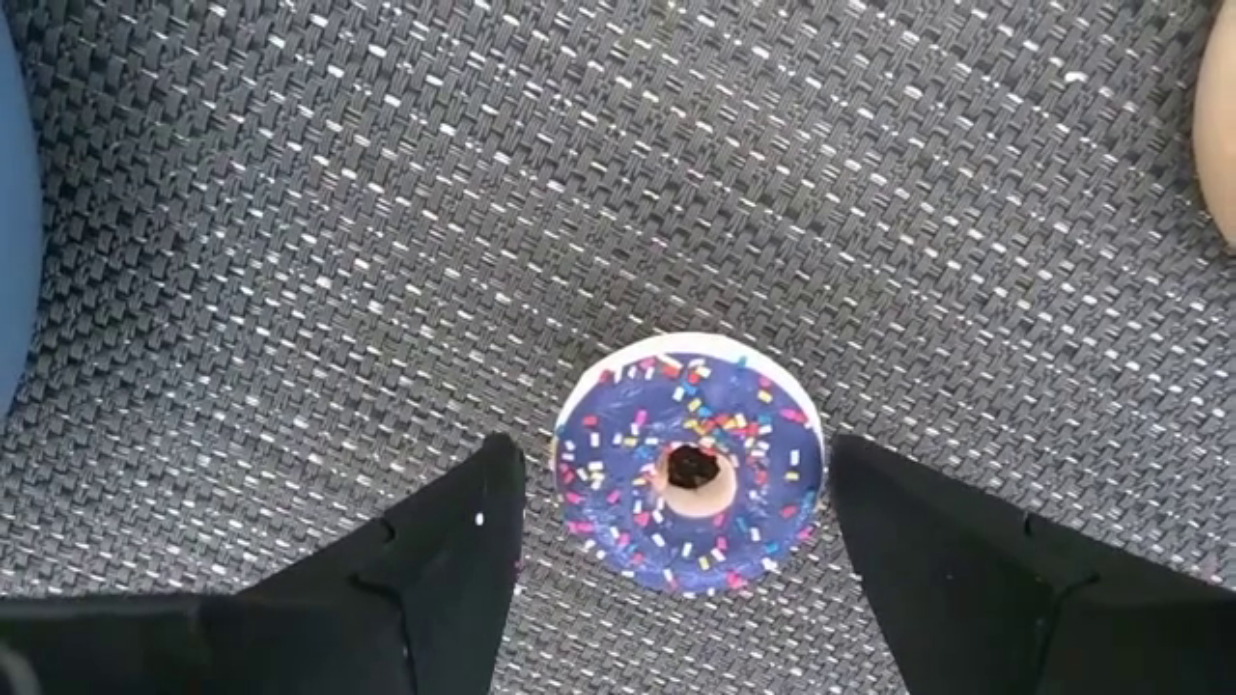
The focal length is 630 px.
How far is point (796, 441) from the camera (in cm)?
10.8
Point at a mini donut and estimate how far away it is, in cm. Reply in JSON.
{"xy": [690, 466], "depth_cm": 11.6}
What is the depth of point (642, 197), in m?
0.11
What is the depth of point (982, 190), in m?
0.11
